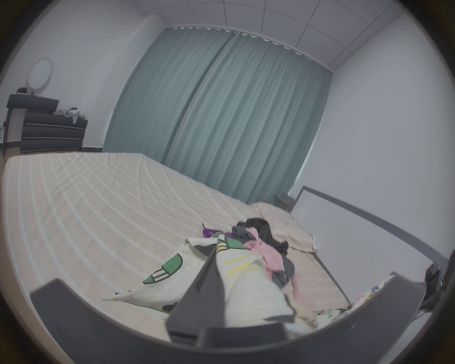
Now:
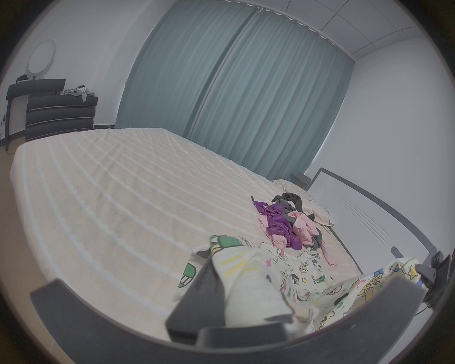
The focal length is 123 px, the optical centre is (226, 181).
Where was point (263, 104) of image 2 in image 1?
[238, 126]
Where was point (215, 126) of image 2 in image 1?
[192, 150]
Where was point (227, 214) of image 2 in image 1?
[155, 242]
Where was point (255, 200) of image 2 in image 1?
[207, 227]
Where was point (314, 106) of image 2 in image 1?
[292, 122]
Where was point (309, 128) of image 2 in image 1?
[288, 146]
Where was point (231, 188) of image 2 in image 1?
[181, 214]
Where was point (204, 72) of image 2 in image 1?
[181, 99]
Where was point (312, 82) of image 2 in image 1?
[288, 99]
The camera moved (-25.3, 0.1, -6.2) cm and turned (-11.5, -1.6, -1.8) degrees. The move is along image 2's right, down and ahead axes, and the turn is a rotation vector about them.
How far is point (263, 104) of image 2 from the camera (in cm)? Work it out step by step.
Same point in image 1: (238, 126)
Lens distortion: too large to triangulate
Depth by eye ≈ 137.4 cm
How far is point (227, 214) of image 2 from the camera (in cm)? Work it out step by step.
Same point in image 1: (155, 242)
Lens distortion: too large to triangulate
Depth by eye ≈ 47.9 cm
